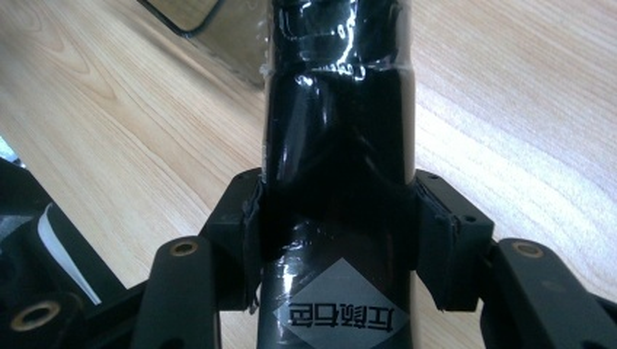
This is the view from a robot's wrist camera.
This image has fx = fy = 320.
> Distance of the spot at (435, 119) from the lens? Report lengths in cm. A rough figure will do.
The depth of the spot at (435, 119) is 18 centimeters.
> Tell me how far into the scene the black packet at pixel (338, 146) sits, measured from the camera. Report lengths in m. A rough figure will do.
The black packet at pixel (338, 146) appears at a camera distance of 0.08 meters.
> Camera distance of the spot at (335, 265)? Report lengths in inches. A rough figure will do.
Relative to the camera, the spot at (335, 265) sits at a depth of 3 inches.
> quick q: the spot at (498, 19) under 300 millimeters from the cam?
Yes
